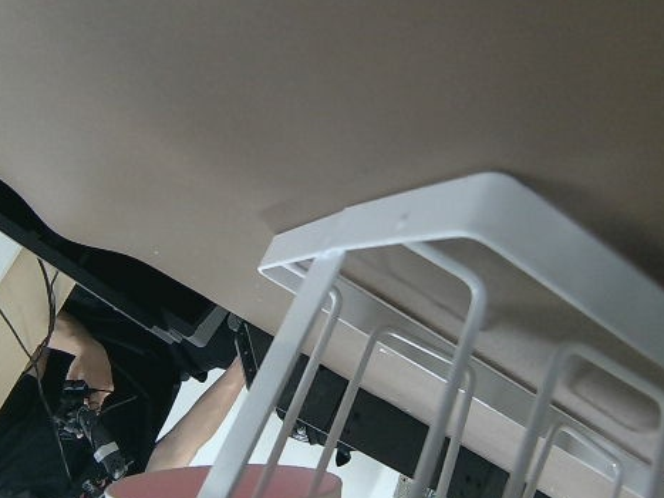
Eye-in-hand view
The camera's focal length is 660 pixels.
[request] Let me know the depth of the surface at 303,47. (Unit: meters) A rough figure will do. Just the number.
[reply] 0.12
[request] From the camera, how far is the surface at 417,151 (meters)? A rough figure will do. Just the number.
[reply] 0.13
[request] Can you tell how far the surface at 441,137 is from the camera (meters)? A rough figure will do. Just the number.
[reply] 0.13
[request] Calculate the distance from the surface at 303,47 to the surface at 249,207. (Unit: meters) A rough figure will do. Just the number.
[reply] 0.11
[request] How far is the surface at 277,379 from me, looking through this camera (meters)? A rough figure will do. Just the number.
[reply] 0.16
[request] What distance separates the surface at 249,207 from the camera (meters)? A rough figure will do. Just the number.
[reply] 0.22
